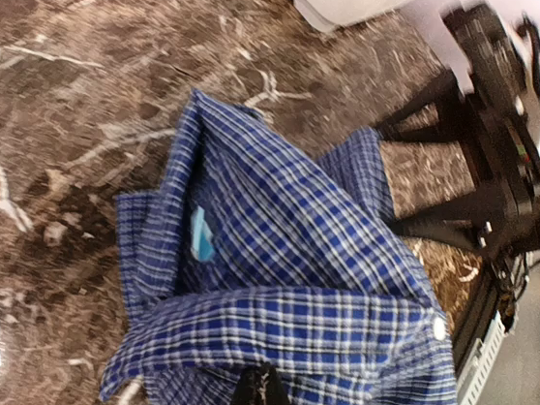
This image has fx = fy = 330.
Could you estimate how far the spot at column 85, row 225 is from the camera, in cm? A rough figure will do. about 19 cm
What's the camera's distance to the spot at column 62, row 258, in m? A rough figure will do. about 0.18 m
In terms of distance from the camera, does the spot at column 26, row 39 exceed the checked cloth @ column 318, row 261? yes
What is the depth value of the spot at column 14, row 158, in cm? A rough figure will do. about 18 cm
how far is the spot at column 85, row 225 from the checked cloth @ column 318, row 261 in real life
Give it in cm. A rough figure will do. about 15 cm
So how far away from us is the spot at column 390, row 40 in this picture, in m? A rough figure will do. about 0.43 m
